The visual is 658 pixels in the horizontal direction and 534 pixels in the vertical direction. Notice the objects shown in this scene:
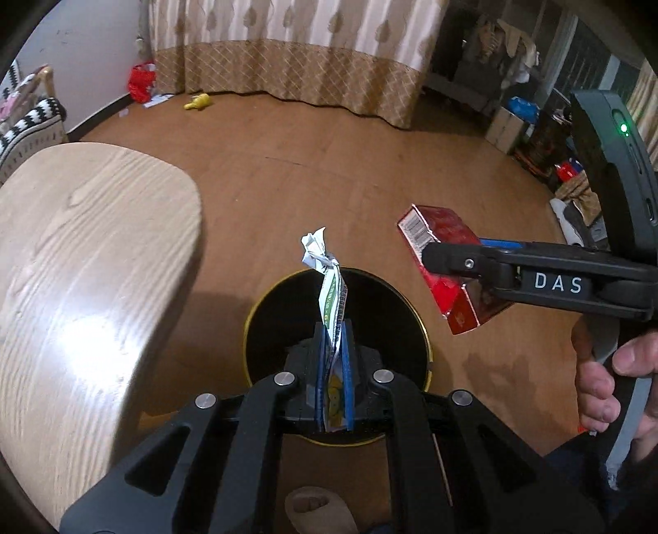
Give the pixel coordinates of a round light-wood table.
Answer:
(82, 255)

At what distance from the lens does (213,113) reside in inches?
44.71

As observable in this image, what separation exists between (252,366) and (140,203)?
0.705ft

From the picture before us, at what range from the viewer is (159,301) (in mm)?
100

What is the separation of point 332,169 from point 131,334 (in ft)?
3.098

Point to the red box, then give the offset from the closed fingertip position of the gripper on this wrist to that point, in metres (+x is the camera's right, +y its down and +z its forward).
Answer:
[436, 234], offset (0.068, -0.055, 0.019)

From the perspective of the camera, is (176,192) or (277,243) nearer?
(176,192)

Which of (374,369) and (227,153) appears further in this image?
(227,153)

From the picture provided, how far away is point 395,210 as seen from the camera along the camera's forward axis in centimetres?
85.5

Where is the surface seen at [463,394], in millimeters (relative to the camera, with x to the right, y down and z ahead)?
(42, 40, 64)

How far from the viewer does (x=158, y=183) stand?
144 mm

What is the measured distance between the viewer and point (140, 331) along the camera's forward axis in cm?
8.9

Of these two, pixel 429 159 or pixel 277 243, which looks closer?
pixel 277 243

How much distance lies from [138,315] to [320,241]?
10.2 centimetres

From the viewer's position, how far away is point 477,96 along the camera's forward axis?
6.359 ft

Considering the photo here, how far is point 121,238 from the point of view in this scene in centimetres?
11.3

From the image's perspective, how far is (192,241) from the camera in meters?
0.122

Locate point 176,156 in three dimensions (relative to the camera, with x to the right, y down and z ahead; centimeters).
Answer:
(-64.8, -46.7, 85.9)

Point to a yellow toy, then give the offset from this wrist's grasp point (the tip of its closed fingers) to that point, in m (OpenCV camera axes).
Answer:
(198, 102), offset (-0.792, -1.029, 1.006)

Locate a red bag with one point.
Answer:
(142,82)

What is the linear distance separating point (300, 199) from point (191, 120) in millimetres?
935
